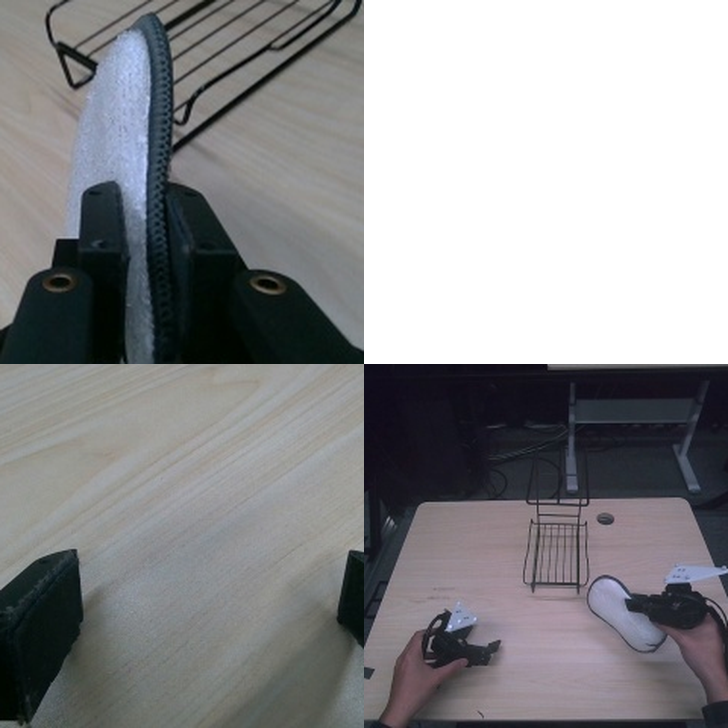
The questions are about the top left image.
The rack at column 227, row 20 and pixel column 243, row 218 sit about 19.4 cm from each other.
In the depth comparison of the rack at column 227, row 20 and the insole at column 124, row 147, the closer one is the insole.
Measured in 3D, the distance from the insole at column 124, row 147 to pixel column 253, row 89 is 20.1 cm.
